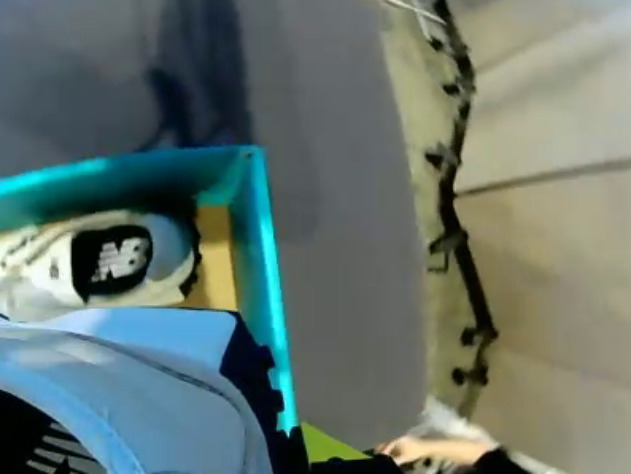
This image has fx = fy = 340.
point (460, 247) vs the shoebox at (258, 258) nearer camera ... the shoebox at (258, 258)
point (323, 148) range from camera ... 394 millimeters
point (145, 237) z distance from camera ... 267 millimeters
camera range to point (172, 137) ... 332 millimeters
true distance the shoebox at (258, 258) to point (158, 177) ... 94 millimeters
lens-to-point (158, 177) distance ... 222 millimeters
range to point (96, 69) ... 305 millimeters
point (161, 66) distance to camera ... 334 millimeters
